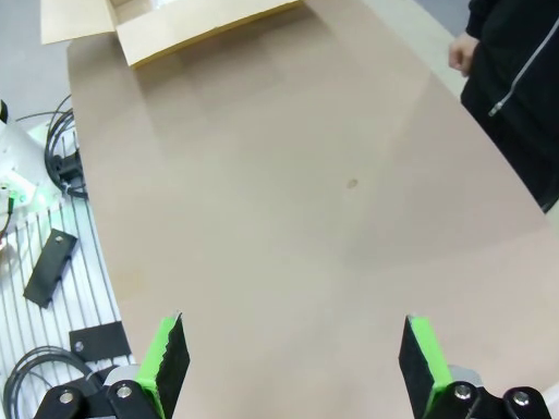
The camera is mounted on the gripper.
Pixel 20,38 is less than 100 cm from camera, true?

Nope

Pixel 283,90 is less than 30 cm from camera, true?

Nope

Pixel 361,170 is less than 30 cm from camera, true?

Nope

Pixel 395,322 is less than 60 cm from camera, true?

Yep

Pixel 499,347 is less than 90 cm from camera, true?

Yep

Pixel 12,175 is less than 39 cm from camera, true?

Nope

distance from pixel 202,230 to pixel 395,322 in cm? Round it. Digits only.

28

